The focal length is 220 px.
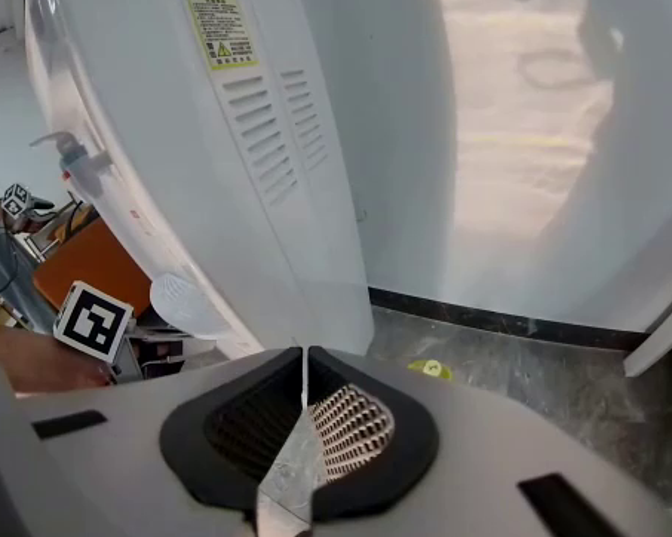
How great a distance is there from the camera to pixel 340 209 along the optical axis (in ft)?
1.01

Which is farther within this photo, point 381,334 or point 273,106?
point 381,334

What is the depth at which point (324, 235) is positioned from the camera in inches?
11.02

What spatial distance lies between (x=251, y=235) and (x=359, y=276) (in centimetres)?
28.0

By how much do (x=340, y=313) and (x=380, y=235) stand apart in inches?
8.07

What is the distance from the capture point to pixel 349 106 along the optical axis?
1.032 feet

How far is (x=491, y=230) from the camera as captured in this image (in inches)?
14.39

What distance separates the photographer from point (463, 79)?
0.23 meters

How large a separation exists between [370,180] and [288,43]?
0.901 ft

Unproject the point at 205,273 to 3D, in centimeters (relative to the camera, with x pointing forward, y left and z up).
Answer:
(14.0, 9.0, -0.5)

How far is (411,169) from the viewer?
35.4cm

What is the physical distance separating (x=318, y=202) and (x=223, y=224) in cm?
13.2

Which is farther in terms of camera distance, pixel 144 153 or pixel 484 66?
pixel 484 66

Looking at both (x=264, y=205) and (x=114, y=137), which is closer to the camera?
(x=114, y=137)

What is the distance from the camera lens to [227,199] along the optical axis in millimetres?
145

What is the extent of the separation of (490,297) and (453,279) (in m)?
0.10

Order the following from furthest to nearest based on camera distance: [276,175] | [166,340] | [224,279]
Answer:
1. [166,340]
2. [276,175]
3. [224,279]

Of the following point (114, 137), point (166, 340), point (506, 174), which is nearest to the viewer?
point (114, 137)

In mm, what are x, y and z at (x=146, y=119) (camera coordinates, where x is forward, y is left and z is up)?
(80, 102, 80)

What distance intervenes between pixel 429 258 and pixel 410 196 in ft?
0.49

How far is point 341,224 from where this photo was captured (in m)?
0.32

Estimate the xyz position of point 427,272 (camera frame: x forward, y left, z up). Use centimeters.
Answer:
(49.8, -20.8, -1.1)

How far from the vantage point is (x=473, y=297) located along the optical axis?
1.608ft
